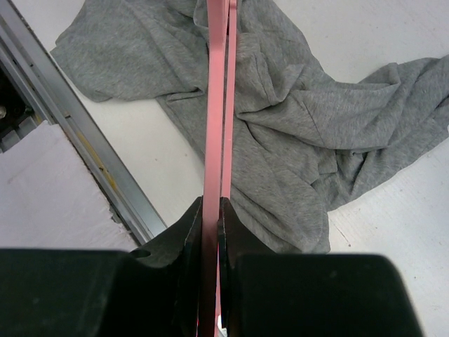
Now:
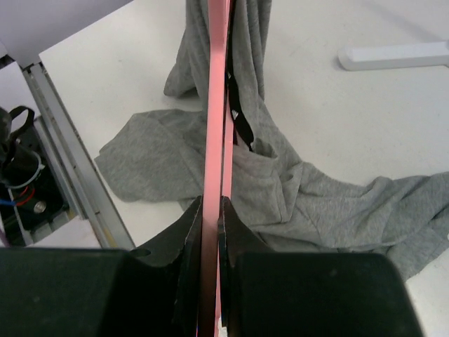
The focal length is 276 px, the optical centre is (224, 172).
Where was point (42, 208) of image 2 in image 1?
[2, 113]
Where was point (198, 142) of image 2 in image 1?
[173, 24]
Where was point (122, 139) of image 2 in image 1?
[80, 24]
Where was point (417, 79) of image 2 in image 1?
out of view
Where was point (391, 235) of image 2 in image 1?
[390, 125]
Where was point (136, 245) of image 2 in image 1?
[115, 148]
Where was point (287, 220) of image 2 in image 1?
[279, 110]
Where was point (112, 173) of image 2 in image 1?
[75, 68]
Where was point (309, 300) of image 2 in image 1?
on the gripper
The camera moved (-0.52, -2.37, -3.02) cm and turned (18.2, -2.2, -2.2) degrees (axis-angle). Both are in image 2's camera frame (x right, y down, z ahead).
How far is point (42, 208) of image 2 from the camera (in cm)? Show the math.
Match in image 1: (2, 113)
Lens distortion: small
Corrected for the turn = (2, 113) rotated by (-18.2, 2.2, 2.2) degrees = (24, 194)
Disparity in x = 24 - 42 = -18 px
Pixels from centre = 24 - 224 = -200 px
Depth = (focal length * move right - pixels from centre * move ahead) / disparity = (276 * (-0.52) - (-200) * (-3.02)) / (-18) = (-143.52 - 604) / (-18) = -747.52 / (-18) = 41.5 cm
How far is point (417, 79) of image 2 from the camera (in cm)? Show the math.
Match in image 1: out of view, so can't triangulate
Estimated depth ≈ 42.0 cm
